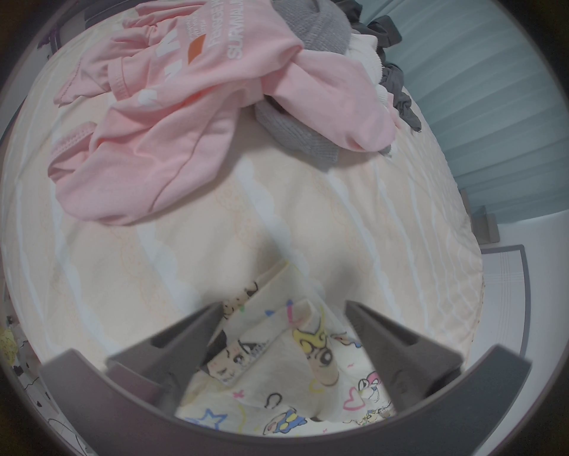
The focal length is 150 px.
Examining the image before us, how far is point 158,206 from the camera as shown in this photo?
0.242ft

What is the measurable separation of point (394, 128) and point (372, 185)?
7.7cm

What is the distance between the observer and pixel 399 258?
168mm

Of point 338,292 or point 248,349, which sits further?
point 338,292

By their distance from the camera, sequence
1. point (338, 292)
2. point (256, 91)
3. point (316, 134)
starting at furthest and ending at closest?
point (338, 292) > point (316, 134) > point (256, 91)

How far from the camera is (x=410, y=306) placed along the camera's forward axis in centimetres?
17.0

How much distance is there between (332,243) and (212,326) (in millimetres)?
106

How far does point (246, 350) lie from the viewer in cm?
6.8

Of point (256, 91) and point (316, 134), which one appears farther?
point (316, 134)

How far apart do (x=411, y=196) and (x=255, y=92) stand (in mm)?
270

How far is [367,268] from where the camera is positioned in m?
0.140

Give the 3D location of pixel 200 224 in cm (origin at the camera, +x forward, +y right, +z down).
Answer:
(9.1, -5.3, -0.2)

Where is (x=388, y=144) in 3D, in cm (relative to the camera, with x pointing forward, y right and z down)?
(13.7, 11.6, -9.2)

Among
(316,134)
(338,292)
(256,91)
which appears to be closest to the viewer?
(256,91)

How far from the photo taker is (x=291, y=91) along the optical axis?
7.1cm

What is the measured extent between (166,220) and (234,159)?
62 mm

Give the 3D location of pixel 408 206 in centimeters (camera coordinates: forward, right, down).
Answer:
(19.6, 19.3, -3.2)

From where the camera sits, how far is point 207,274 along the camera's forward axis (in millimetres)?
88

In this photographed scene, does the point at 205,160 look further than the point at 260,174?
No

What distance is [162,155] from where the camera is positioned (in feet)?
0.231

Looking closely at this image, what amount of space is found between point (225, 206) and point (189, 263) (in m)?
0.043

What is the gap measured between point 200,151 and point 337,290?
14.3 centimetres

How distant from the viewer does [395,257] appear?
6.45 inches
